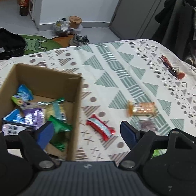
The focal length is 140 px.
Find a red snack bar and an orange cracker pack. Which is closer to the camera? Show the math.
Red snack bar: at (101, 127), depth ≈ 31.4 cm
Orange cracker pack: at (142, 108), depth ≈ 37.0 cm
Depths: 31.4 < 37.0
Answer: red snack bar
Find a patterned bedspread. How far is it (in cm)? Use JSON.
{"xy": [126, 70], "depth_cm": 49.1}
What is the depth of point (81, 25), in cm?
137.2
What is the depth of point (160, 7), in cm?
101.9
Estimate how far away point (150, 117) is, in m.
0.39
